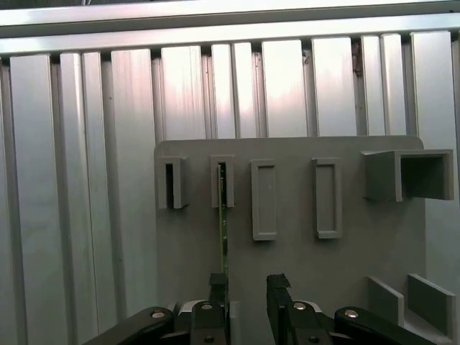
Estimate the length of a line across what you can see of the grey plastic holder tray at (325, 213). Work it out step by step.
Actual span: about 20.5 cm
Edge pixels: (158, 242), (425, 239)
Span in the image = sqrt((425 - 158)^2 + (242 - 239)^2) = 267 px
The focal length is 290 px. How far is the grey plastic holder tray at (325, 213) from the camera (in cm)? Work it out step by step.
Distance from the camera = focal length * actual span / span in the image = 290 * 20.5 / 267 = 22.3 cm
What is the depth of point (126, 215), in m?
0.221
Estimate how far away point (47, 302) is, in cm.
22.0
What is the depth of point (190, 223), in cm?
21.5
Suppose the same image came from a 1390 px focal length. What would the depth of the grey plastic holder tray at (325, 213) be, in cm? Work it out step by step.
Distance from the camera = focal length * actual span / span in the image = 1390 * 20.5 / 267 = 106.7 cm
